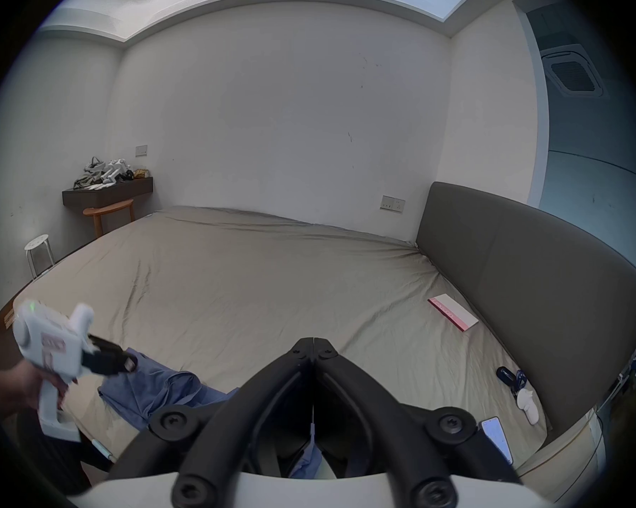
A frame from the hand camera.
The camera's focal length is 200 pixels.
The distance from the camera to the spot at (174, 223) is 103.8 cm.
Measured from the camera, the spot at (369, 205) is 136.6 cm away.
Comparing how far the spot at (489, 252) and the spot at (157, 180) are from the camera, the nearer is the spot at (489, 252).
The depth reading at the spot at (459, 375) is 40.5 cm.
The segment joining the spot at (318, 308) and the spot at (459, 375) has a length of 48.0 cm.
